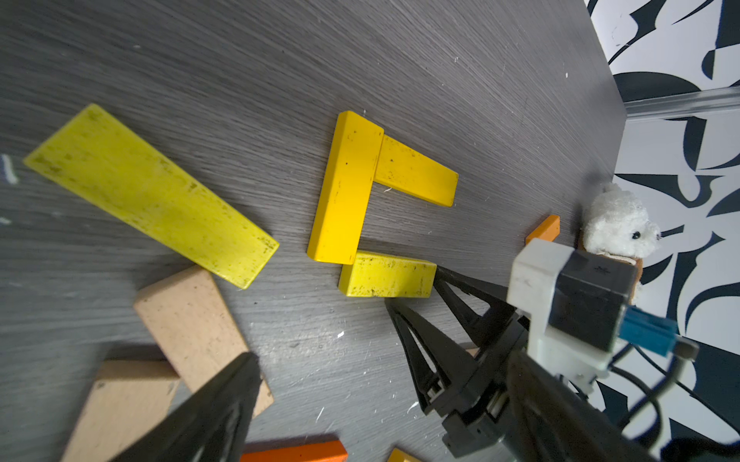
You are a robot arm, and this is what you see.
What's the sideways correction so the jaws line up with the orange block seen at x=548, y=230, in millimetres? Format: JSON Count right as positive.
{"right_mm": 255}
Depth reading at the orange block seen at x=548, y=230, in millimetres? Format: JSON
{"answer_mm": 382}
